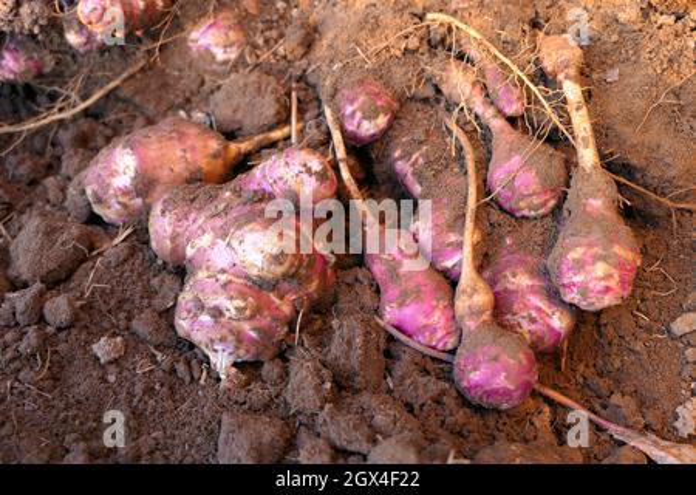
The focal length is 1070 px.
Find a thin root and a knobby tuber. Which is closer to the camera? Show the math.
Thin root: pixel (501, 59), depth ≈ 65.2 cm
Knobby tuber: pixel (483, 339), depth ≈ 58.3 cm
Compare the depths: 58.3 < 65.2
Closer to the camera: knobby tuber
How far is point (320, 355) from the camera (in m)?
0.60
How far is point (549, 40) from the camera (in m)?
0.66
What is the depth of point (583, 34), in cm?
66.6
